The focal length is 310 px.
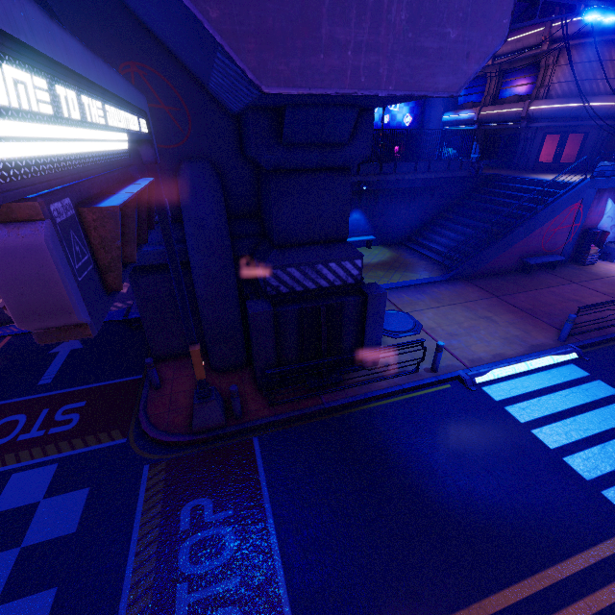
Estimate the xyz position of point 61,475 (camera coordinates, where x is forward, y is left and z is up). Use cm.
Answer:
(715, 571, -390)

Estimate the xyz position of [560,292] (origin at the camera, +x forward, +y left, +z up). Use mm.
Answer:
(14805, -12191, 717)

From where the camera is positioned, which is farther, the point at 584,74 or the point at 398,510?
the point at 584,74

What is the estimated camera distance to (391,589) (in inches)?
207

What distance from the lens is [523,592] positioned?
5207 mm

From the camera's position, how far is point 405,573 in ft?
17.9

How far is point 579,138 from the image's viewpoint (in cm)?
2288

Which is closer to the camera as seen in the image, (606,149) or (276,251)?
(276,251)

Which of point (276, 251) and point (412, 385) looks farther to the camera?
point (412, 385)

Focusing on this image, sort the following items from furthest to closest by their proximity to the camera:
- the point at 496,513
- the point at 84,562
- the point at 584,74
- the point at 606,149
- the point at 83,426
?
1. the point at 606,149
2. the point at 584,74
3. the point at 83,426
4. the point at 496,513
5. the point at 84,562

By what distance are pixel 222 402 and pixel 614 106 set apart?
100 feet

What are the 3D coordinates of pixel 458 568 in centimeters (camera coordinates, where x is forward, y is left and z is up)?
(551, -271, -467)

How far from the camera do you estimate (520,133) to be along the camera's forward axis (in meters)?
25.1

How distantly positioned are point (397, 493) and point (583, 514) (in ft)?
12.2

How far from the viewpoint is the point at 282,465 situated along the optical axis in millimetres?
7293

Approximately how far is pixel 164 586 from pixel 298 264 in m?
7.10

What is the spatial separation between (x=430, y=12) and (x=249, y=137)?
13.2 feet

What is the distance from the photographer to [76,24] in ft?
22.2

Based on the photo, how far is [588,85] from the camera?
2108 cm

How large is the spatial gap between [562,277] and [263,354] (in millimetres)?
17027

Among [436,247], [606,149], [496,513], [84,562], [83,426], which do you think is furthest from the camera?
[606,149]

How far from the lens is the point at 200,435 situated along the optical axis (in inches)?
308

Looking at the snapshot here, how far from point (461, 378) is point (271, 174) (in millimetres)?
8154
